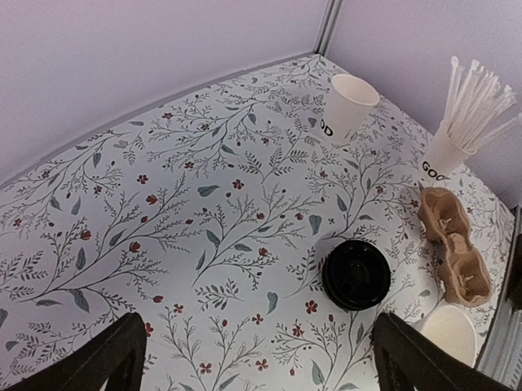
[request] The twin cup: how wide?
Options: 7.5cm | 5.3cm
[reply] 7.5cm
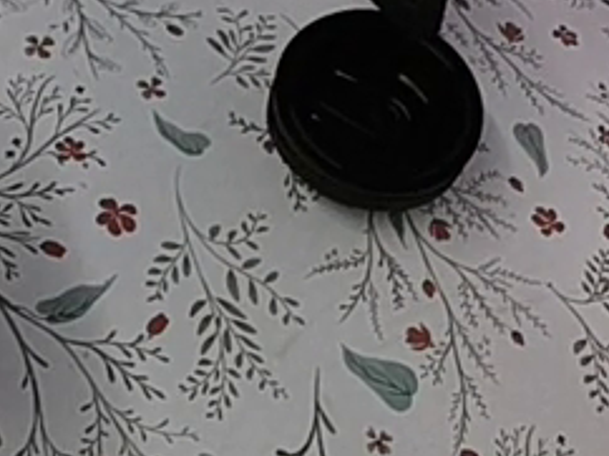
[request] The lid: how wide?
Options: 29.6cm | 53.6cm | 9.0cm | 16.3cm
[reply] 9.0cm
